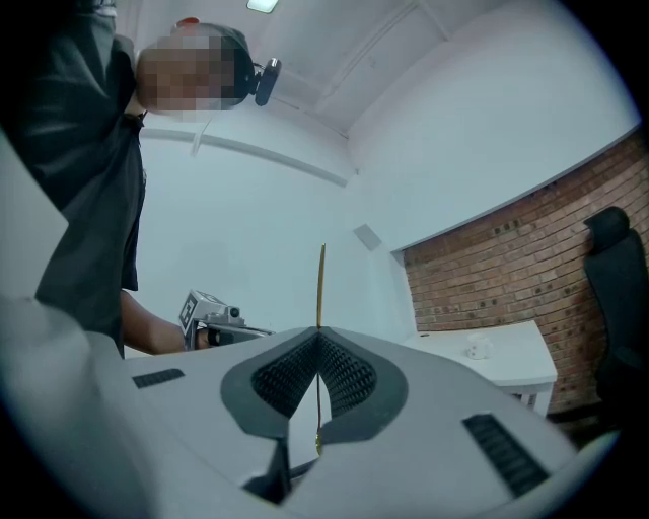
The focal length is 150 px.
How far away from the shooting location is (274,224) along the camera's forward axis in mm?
914

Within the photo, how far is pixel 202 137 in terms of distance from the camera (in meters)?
0.826

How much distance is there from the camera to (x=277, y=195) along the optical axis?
1.003 meters

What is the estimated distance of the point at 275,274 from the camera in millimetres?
815

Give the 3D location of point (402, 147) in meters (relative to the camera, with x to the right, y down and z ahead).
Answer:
(0.697, -0.931, 1.072)

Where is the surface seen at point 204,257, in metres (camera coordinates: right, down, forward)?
(-0.586, 0.015, 0.657)

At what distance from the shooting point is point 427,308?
3.183 feet

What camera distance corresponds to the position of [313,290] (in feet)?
2.922

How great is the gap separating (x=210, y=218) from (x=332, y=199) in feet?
3.021

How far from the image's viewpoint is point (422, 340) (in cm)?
81.3

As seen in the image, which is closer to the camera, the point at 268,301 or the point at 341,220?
the point at 268,301

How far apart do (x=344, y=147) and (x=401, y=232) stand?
131.9 cm

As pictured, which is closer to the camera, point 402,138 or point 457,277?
point 457,277

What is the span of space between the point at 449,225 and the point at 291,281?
40.30 inches

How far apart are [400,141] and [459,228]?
907 millimetres

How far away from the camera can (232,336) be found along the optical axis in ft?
0.623

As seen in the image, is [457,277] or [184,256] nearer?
[184,256]
